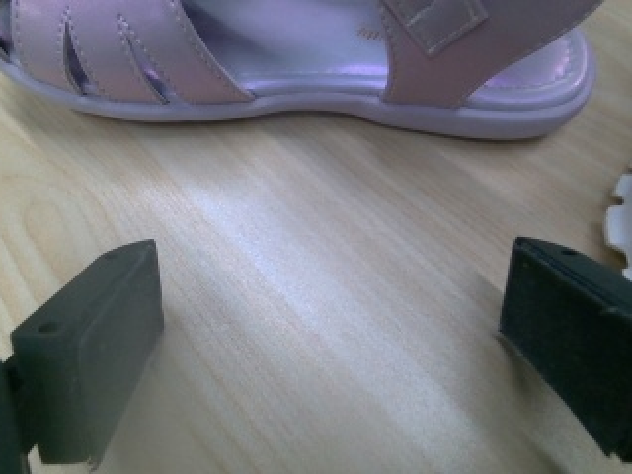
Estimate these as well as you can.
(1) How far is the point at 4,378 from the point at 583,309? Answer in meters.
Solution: 0.084 meters
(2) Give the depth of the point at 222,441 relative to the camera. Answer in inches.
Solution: 3.5 inches
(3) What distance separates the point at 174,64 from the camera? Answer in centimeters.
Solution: 10.9 centimeters
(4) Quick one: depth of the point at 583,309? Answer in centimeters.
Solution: 6.8 centimeters
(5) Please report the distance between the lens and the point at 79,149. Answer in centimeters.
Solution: 12.5 centimeters
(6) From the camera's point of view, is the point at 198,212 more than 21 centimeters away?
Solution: no
